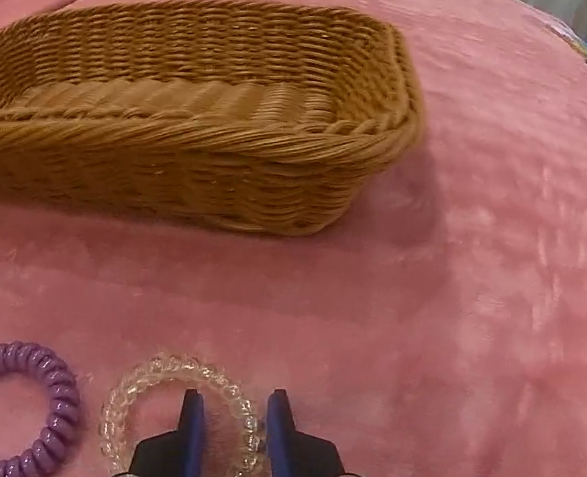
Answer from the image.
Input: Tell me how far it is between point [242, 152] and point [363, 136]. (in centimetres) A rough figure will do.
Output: My estimate is 3 cm.
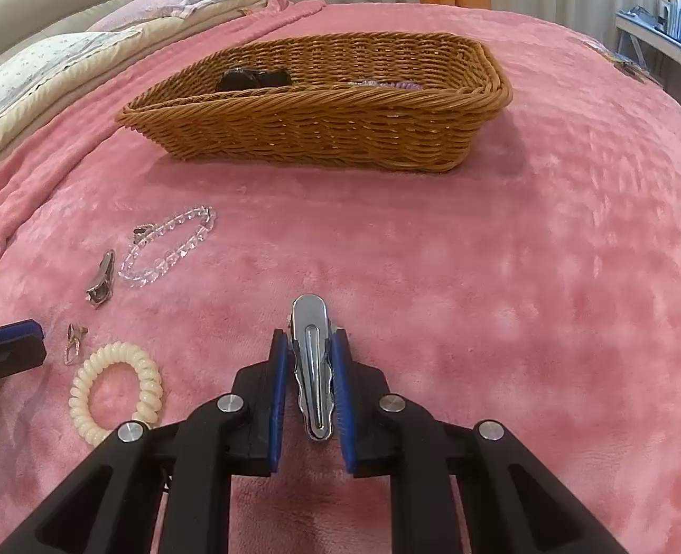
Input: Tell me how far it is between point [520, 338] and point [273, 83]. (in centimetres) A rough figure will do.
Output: My estimate is 24 cm.
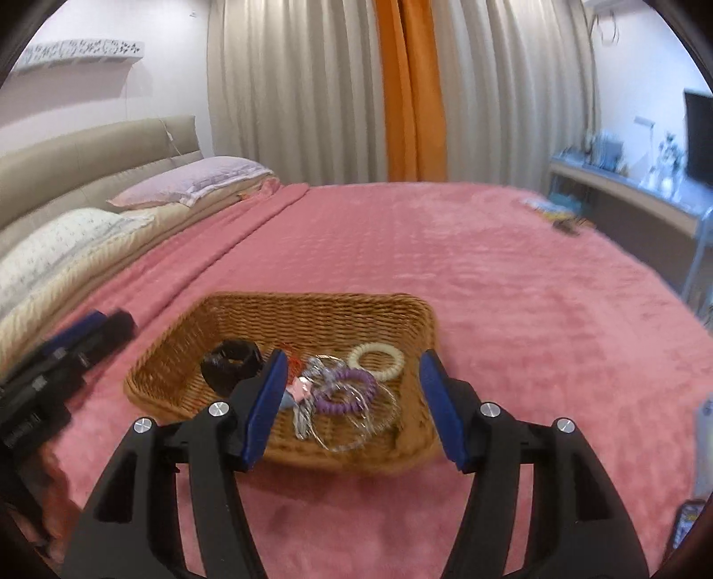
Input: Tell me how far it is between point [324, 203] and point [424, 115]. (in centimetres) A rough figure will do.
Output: My estimate is 119 cm.
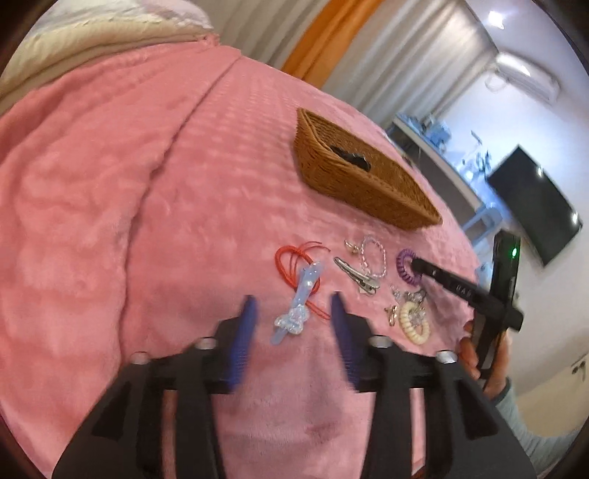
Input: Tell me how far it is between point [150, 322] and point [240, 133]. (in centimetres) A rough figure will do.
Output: My estimate is 27 cm.
